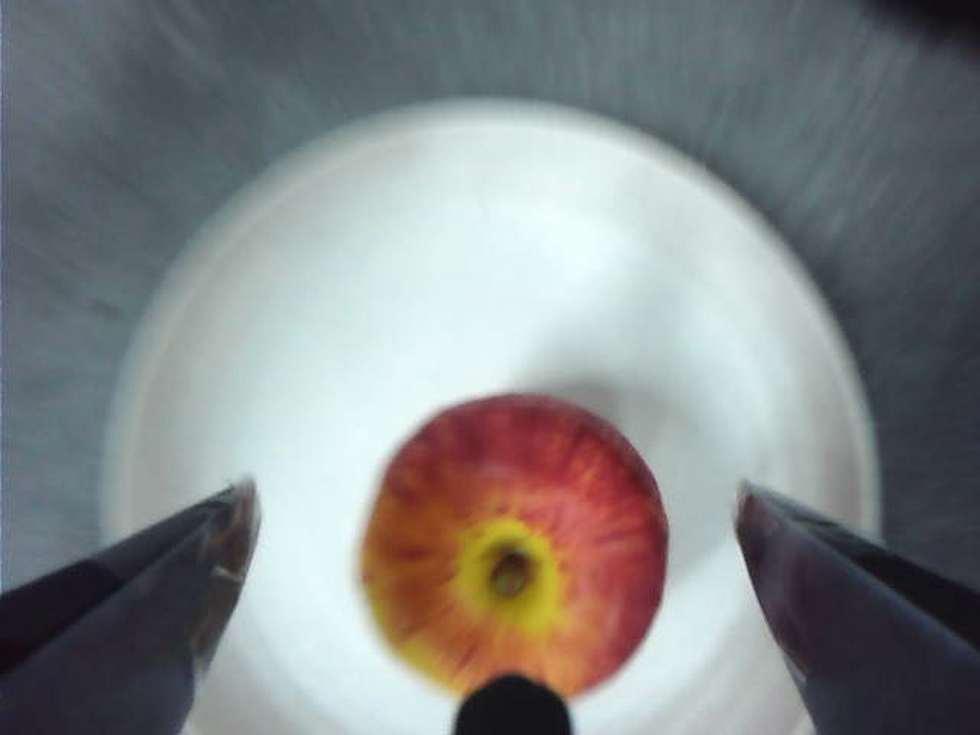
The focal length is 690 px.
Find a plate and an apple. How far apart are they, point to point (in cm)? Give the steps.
Plate: pixel (444, 253), depth ≈ 20.2 cm
Apple: pixel (515, 544), depth ≈ 13.4 cm
Offset in the image plane ≈ 7.1 cm
Depth offset = 20.2 - 13.4 = 6.8 cm
Distance = √(offset in the image plane² + depth offset²) = √(7.1² + 6.8²) = 9.8 cm
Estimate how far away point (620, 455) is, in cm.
13.5
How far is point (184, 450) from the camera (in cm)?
19.7
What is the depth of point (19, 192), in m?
0.241
